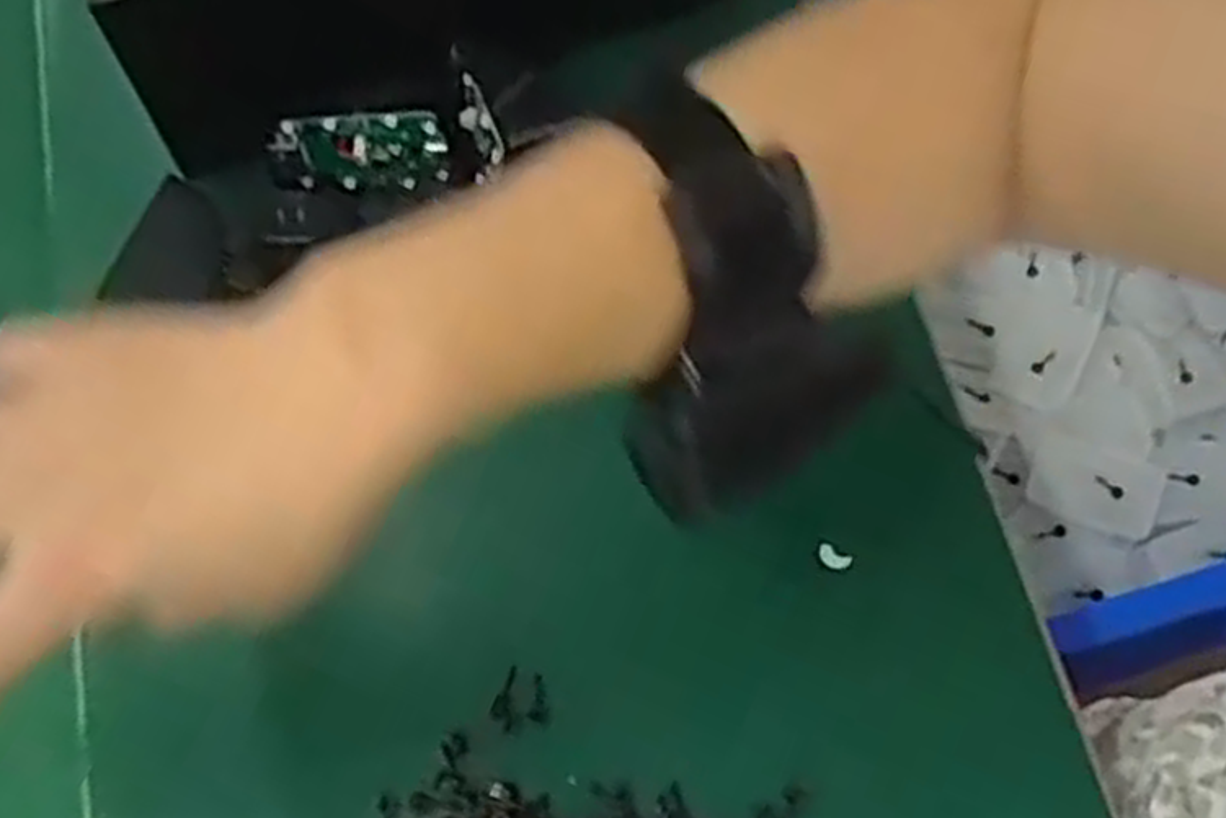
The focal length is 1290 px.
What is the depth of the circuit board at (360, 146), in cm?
46.5
